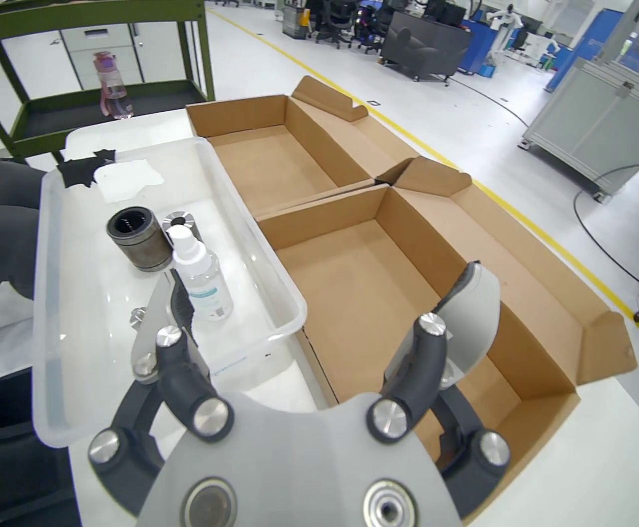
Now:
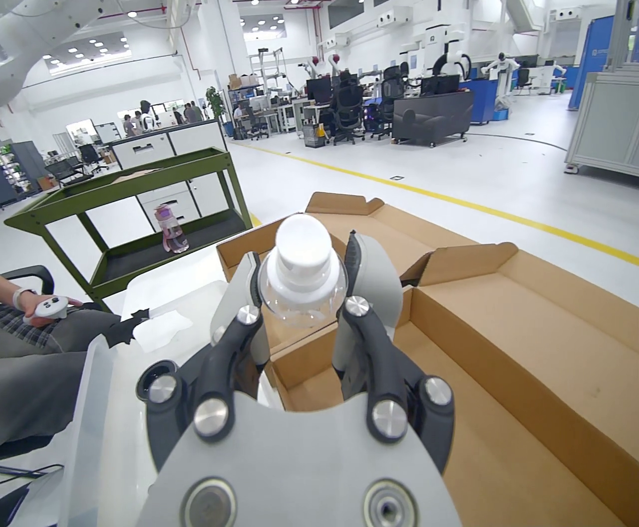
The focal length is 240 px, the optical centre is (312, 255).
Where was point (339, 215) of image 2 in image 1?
[323, 112]
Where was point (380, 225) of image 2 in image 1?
[361, 135]
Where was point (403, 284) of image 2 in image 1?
[378, 183]
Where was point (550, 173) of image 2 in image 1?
[506, 143]
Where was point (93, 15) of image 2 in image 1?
out of view
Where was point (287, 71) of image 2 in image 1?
out of view
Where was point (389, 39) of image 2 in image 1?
out of view
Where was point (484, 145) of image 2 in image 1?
[463, 97]
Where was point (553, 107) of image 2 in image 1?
[533, 82]
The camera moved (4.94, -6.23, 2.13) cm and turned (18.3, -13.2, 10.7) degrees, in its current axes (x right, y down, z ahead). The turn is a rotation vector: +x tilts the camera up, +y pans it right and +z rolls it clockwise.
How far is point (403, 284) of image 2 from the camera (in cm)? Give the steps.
Same point in image 1: (378, 183)
Lens distortion: small
Without the rotation = (378, 183) rotated by (-18.3, 13.2, -10.7) degrees = (429, 242)
Disparity in y = 242 − 284 = -42 px
Pixels from centre = 242 − 255 = -13 px
Depth = (focal length × move down − pixels from centre × move ahead) / disparity = (240 × (-6.23) − (-13) × 2.13) / (-42) = (-1495.2 − (-27.69)) / (-42) = -1467.51 / (-42) = 34.9 cm
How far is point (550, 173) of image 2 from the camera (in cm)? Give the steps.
Same point in image 1: (506, 143)
Lens distortion: too large to triangulate
Depth by eye ≈ 206.4 cm
